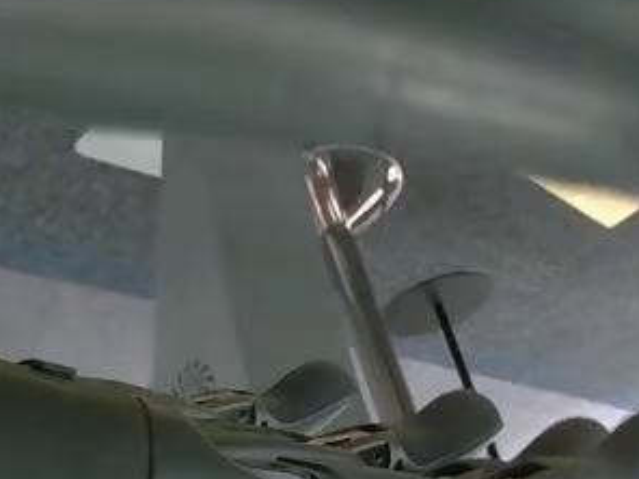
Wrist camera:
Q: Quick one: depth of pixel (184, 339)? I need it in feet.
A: about 4.4 ft
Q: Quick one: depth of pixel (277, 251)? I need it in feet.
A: about 4.6 ft
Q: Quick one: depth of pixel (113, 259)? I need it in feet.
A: about 6.3 ft
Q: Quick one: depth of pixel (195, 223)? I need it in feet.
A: about 4.5 ft
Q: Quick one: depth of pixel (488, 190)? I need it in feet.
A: about 6.7 ft
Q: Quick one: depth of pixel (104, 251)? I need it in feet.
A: about 6.2 ft
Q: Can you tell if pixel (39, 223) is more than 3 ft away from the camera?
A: yes
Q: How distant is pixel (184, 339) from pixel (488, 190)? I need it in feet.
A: about 3.1 ft
